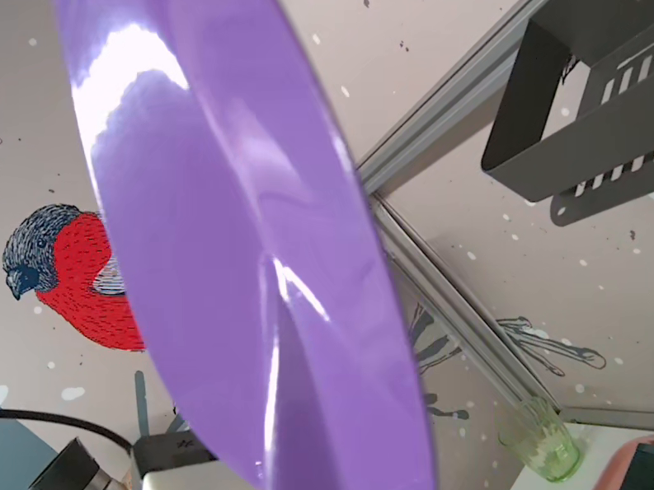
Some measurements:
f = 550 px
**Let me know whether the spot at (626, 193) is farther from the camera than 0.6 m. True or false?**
False.

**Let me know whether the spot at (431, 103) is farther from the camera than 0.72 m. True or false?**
False.

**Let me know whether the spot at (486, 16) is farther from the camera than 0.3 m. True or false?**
True.

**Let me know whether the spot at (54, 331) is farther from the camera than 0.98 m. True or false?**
False.

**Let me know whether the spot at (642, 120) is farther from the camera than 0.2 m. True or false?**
True.

